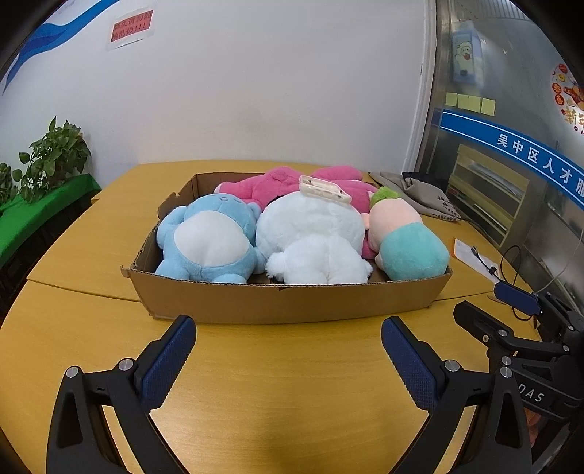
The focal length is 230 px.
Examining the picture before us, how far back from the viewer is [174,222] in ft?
0.929

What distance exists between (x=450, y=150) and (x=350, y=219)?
91.8 centimetres

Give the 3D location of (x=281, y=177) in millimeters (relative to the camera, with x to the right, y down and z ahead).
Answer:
(-15, -132, 384)

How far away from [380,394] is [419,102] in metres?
1.136

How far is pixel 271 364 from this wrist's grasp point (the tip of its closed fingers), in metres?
0.132

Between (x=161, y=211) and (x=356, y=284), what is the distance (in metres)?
0.290

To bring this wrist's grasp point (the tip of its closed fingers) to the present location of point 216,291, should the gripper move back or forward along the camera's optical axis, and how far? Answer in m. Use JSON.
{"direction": "forward", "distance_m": 0.079}

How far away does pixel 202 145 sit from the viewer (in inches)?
31.84

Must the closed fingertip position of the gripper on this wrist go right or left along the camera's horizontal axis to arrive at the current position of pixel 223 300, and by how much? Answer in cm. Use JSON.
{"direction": "left", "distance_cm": 6.9}

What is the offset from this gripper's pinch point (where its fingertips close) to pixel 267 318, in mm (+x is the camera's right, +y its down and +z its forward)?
(-25, 43, 125)

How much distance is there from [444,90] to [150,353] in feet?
4.237

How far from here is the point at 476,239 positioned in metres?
0.571

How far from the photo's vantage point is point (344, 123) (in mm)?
812

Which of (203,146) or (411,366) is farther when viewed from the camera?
(203,146)

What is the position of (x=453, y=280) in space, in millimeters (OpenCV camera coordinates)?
(343, 59, 379)

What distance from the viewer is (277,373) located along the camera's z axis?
0.710 feet

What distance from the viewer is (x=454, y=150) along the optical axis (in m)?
0.730

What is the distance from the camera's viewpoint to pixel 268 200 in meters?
0.391

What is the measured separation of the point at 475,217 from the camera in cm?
66.7

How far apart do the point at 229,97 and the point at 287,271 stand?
0.801m

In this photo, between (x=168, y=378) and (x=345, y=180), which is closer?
(x=168, y=378)

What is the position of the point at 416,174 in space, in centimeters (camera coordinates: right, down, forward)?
(55.8, -34.3, 83.4)

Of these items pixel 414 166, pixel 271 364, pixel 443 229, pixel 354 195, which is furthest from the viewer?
pixel 414 166

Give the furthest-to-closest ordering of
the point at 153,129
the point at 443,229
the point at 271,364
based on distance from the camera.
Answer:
the point at 153,129 → the point at 443,229 → the point at 271,364

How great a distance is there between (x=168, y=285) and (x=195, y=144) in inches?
32.09

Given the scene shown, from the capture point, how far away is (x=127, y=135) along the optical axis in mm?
702

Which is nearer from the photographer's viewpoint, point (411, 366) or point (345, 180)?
point (411, 366)
